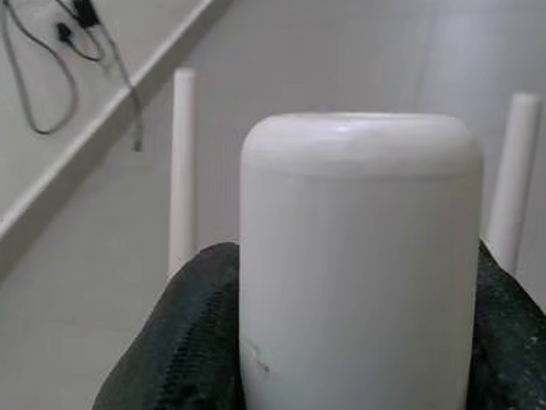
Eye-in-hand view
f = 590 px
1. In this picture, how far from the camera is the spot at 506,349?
63mm
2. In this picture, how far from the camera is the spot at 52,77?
1151mm
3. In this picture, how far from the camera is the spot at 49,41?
1141mm
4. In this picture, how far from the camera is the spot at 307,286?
61mm
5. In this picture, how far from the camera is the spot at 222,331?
68mm
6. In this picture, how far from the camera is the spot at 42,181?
1132mm
